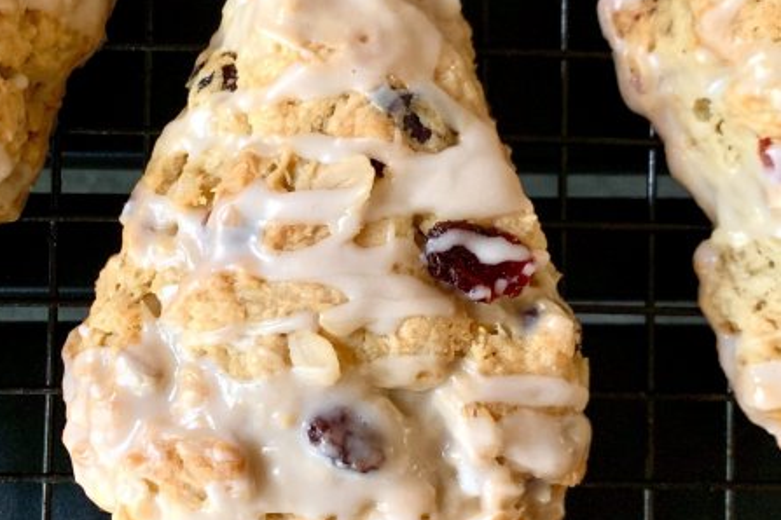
Of the spot at pixel column 241, row 426 and the spot at pixel column 537, row 164, the lower depth value goes to the spot at pixel column 241, row 426.
The direct distance between the spot at pixel column 537, row 164 and the dried cranberry at column 477, row 260 works out to seventy-two millimetres.
The depth of the scone at column 327, row 290 is two hundred fifty-six millimetres.
The picture puts the dried cranberry at column 477, row 260 at a depth of two hundred fifty-eight millimetres.
